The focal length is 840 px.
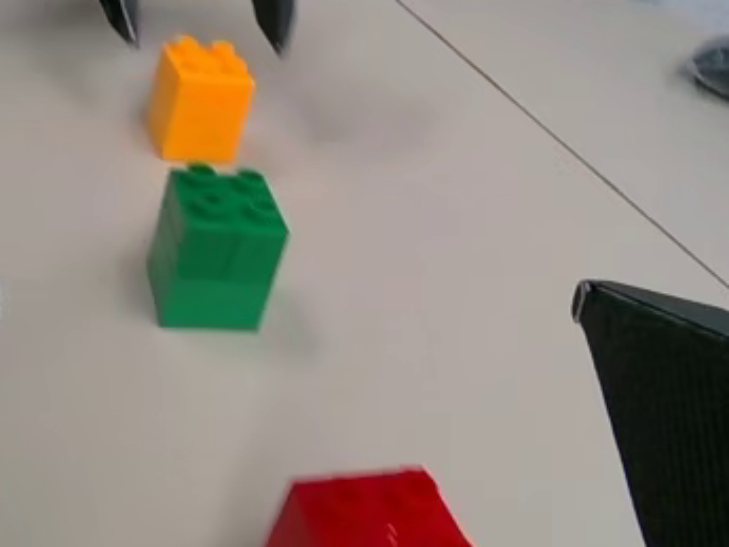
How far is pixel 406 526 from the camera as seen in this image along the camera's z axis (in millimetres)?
156

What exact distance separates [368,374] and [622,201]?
0.22 m

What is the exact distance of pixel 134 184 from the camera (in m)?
0.29

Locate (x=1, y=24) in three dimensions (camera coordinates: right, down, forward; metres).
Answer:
(-0.167, -0.115, 0.361)

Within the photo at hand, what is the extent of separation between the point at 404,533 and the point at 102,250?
0.473ft

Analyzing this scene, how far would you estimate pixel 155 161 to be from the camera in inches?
12.16

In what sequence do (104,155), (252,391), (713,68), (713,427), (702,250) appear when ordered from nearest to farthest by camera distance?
(713,427), (252,391), (104,155), (702,250), (713,68)

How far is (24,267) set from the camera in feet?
0.77

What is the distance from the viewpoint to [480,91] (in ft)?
1.63

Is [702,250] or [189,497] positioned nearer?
[189,497]

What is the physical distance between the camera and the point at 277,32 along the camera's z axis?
0.36m

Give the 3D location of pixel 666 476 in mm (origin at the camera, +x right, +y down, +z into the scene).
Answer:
(29, 20, 87)

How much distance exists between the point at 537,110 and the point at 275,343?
30.3 centimetres

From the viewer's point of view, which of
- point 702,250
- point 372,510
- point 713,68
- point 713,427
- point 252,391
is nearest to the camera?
point 713,427

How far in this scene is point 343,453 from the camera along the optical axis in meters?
0.22

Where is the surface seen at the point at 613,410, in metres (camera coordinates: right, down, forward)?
(0.027, 0.015, 0.099)

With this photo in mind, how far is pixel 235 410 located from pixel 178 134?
0.13 m

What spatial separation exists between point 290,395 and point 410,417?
0.113 feet

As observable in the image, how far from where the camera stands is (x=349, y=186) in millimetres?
342

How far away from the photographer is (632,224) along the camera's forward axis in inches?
15.87

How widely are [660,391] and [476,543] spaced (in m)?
0.12

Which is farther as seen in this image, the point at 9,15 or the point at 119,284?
the point at 9,15

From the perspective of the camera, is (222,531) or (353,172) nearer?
(222,531)
